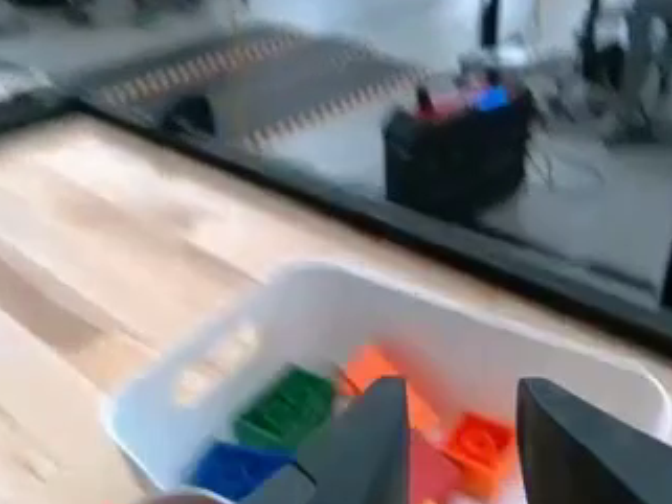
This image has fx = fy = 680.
(1) Measuring each object's horizontal distance from the right edge of the image, which is closer, the green block at pixel [287, 413] or the orange block at pixel [478, 450]?
A: the green block
B: the orange block
Solution: B: the orange block
(2) Imagine arms parked at each side of the frame. Which arm, left or right, would need to stretch more to reach the orange block at pixel [478, 450]?
A: right
B: left
Solution: B: left
